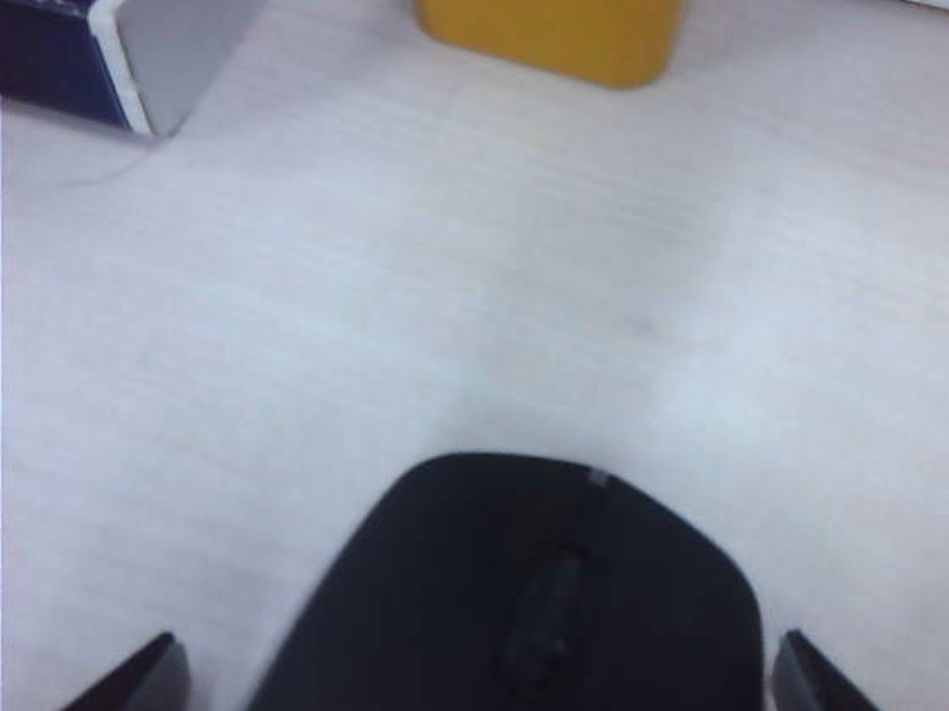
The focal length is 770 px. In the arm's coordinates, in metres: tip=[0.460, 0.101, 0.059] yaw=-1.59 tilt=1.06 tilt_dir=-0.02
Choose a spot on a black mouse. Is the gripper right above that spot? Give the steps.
Black mouse: pixel (515, 599)
Going straight down, the gripper lands at: (481, 637)
Gap right in the image ≈ 0.004 m
Gap up in the image ≈ 0.005 m
Image right, in the arm's axes = (cos(yaw), sin(yaw)) = (cos(-1.59), sin(-1.59)) = (-0.019, -1.000)
Image up, in the arm's axes = (-sin(yaw), cos(yaw)) = (1.000, -0.019)
Move = gap right * image right + gap up * image up = 0.004 * (-0.019, -1.000) + 0.005 * (1.000, -0.019) = (0.005, -0.004) m
Goal = tip + move = (0.460, 0.101) + (0.005, -0.004) = (0.465, 0.097) m
Length of the move = sqrt(0.005^2 + (-0.004)^2) = 0.006 m
Lined up (within 0.02 m)? 0.006 < 0.02, so yes
